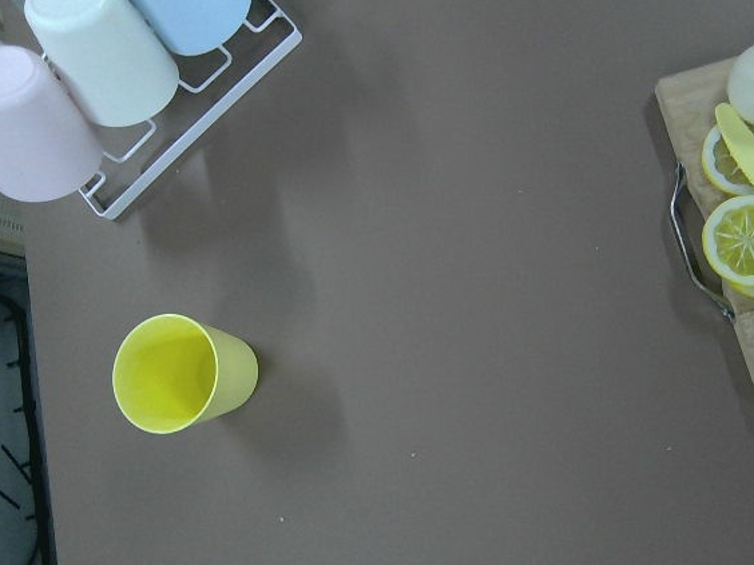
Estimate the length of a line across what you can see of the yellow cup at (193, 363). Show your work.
True size ≈ 9.3 cm
Edges: (115, 392), (245, 344)
Size in pixels = √((245 − 115)² + (392 − 344)²) = 139 px
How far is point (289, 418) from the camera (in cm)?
46.7
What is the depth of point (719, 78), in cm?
43.8
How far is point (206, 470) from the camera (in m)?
0.471
